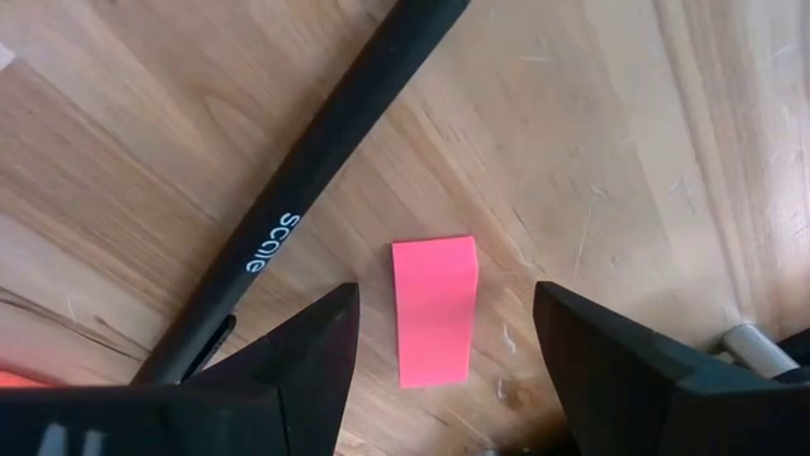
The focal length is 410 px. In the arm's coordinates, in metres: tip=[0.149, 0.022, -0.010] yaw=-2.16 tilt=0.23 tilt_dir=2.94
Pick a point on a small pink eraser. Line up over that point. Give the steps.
Small pink eraser: at (434, 308)
Going straight down, the gripper lands at: (450, 291)
Offset right in the picture: about -0.004 m
Offset up in the picture: about -0.006 m
Picture right, in the arm's axes = (cos(yaw), sin(yaw)) = (cos(-2.16), sin(-2.16)) = (-0.556, -0.831)
Picture up, in the arm's axes = (-sin(yaw), cos(yaw)) = (0.831, -0.556)
Move = offset right * picture right + offset up * picture up = -0.004 * (-0.556, -0.831) + (-0.006) * (0.831, -0.556) = (-0.003, 0.007) m
Goal = tip + move = (0.149, 0.022) + (-0.003, 0.007) = (0.146, 0.029) m
Length of the move = sqrt((-0.003)^2 + 0.007^2) = 0.008 m
Lined up to begin with (within 0.02 m)? 0.008 < 0.02, so yes
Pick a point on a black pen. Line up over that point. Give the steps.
Black pen: at (304, 190)
Going straight down, the gripper lands at: (450, 291)
Offset right in the picture: about -0.032 m
Offset up in the picture: about 0.036 m
Picture right, in the arm's axes = (cos(yaw), sin(yaw)) = (cos(-2.16), sin(-2.16)) = (-0.556, -0.831)
Picture up, in the arm's axes = (-sin(yaw), cos(yaw)) = (0.831, -0.556)
Move = offset right * picture right + offset up * picture up = -0.032 * (-0.556, -0.831) + 0.036 * (0.831, -0.556) = (0.048, 0.007) m
Goal = tip + move = (0.149, 0.022) + (0.048, 0.007) = (0.197, 0.029) m
Length of the move = sqrt(0.048^2 + 0.007^2) = 0.049 m
Lined up to begin with (within 0.02 m)? 0.049 >= 0.02, so no
